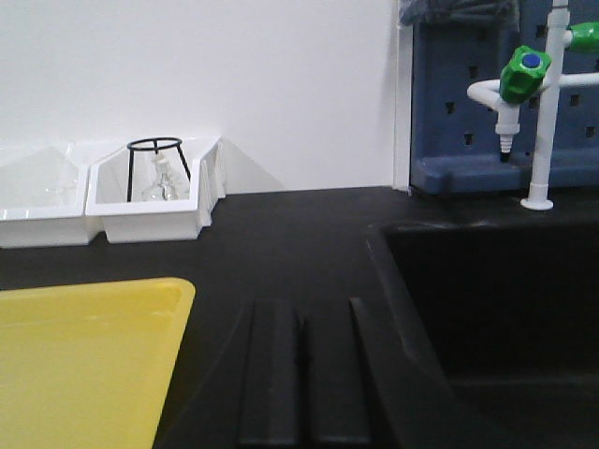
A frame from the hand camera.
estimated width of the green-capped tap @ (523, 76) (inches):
1.8
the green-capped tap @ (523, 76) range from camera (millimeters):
508
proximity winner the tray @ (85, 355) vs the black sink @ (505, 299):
tray
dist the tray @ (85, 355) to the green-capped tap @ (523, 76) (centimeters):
52.1
